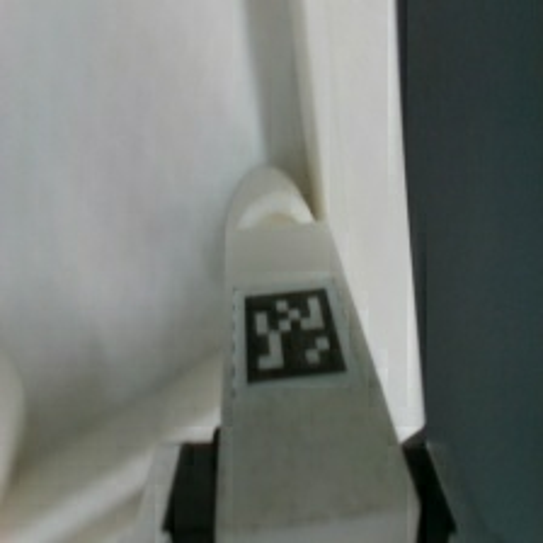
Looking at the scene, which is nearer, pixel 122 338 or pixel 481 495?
pixel 122 338

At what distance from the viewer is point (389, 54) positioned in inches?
4.63

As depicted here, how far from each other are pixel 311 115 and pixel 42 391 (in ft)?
0.39

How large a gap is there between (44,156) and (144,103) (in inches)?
1.41

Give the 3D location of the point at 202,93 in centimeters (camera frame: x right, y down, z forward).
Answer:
(-2.6, -3.5, 13.8)

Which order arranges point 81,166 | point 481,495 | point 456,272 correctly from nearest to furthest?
point 81,166
point 456,272
point 481,495

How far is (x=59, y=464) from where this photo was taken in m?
0.15

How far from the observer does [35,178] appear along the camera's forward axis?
13.5 cm

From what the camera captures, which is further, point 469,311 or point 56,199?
point 469,311

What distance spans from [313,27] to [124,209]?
0.08 metres

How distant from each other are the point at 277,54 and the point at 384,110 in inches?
1.61

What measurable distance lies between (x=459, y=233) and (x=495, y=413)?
59 mm

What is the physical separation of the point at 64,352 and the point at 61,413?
1.5cm

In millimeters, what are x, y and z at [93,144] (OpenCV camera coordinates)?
(-64, -24, 135)

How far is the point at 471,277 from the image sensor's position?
17.0 cm

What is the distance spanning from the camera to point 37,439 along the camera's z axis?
0.501 ft

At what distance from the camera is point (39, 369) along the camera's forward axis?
0.485 ft

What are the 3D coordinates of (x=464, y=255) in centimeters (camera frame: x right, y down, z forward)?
(8.2, -0.3, 16.8)

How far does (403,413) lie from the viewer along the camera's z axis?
5.68 inches

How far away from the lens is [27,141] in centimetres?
13.2

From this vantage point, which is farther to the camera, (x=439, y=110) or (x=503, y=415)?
(x=503, y=415)

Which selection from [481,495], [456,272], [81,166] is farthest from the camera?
[481,495]

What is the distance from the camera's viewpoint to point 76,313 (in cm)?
14.6
